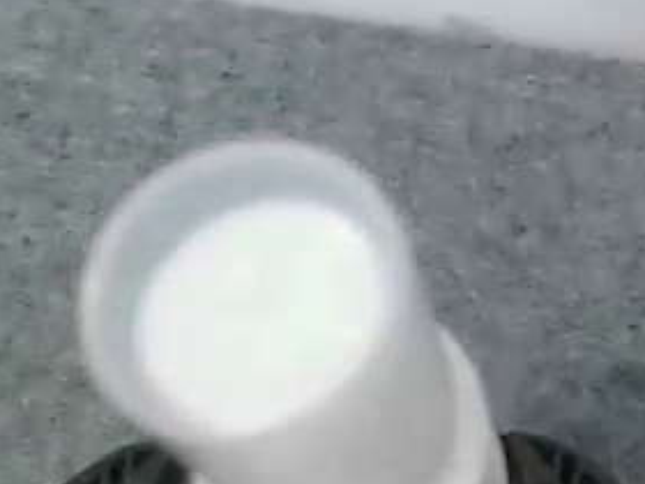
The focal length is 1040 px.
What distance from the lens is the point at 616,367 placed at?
0.278 metres

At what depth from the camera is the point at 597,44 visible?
0.332m

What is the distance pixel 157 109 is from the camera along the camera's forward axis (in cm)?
32.2

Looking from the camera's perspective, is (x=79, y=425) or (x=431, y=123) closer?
(x=79, y=425)

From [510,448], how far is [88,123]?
0.740ft

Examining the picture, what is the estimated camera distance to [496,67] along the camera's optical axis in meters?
0.335

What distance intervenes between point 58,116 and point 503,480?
235 mm

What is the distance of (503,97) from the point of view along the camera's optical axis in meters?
0.330

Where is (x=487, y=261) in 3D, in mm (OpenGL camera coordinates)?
(48, -6, -298)

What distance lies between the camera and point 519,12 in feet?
1.069

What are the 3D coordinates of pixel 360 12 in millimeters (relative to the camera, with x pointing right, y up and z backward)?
(12, 74, -334)

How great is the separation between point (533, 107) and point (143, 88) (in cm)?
12.2

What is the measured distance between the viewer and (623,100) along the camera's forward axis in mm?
329

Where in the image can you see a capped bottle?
(282,346)

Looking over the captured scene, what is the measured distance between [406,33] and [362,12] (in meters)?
0.016

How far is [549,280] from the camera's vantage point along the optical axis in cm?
29.4
